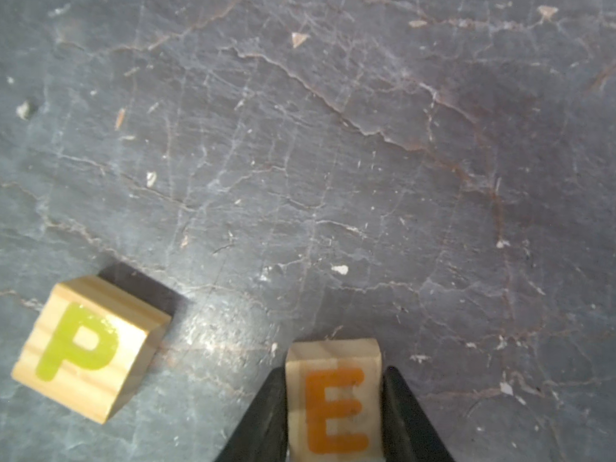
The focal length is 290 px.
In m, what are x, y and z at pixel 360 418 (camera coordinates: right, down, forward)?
(0.017, 0.054, 0.088)

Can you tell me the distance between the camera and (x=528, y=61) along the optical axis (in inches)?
3.69

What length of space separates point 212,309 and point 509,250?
107 mm

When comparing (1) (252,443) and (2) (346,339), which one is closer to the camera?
(1) (252,443)

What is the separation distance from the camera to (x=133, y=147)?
104 mm

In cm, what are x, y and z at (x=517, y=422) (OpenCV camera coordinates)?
(7.6, 6.5, 9.6)

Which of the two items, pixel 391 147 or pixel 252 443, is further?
pixel 391 147

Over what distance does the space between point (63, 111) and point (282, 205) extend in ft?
0.262

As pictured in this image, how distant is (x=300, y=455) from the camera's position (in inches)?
3.53

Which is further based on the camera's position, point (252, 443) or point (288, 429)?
point (288, 429)

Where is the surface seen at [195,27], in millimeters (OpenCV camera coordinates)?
(-38, -65, 102)

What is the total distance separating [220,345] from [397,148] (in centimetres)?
8.9

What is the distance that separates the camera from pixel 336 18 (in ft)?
0.322

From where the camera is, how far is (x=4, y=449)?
0.356 feet

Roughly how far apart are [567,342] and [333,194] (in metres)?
0.099

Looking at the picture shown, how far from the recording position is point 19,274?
107mm

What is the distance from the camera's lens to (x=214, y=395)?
0.337ft

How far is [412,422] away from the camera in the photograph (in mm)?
68

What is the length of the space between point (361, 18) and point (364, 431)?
0.128m

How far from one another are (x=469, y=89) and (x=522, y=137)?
0.082 feet

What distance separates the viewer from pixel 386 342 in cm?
9.9
